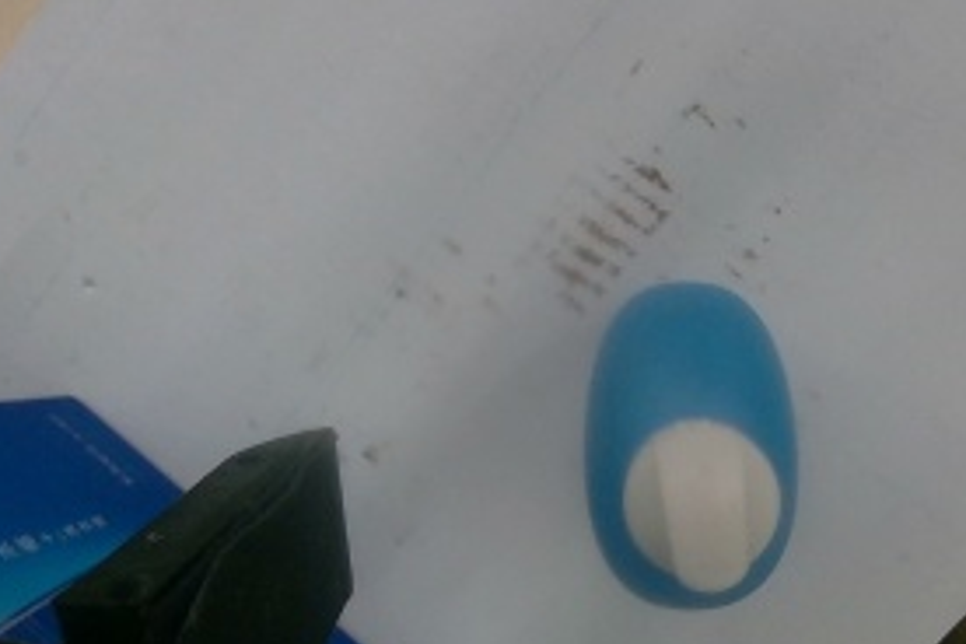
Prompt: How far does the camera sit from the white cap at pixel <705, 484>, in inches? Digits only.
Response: 6.1

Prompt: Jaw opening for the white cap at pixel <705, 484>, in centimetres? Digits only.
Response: 3.3

